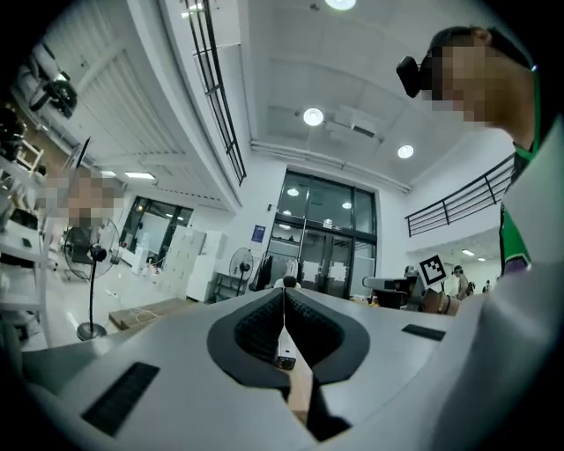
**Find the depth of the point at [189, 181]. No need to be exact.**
3.0 metres.

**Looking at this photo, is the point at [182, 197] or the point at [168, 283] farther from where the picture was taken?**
The point at [182, 197].

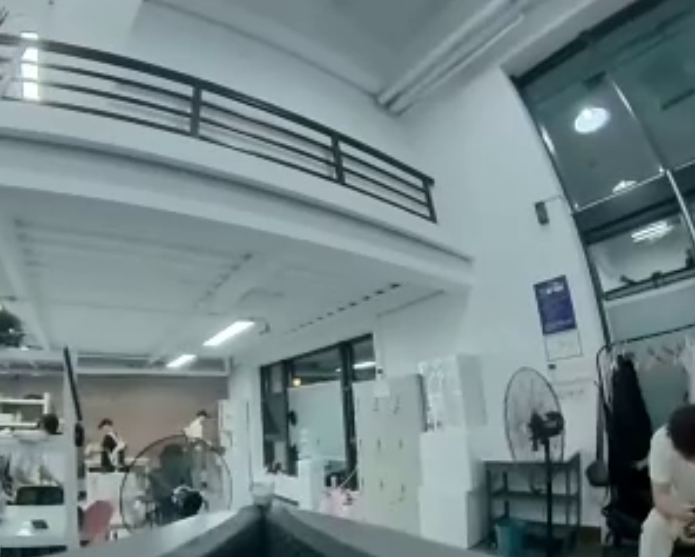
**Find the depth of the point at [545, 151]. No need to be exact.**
3.5 metres.

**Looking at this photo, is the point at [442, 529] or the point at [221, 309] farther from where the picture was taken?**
The point at [221, 309].

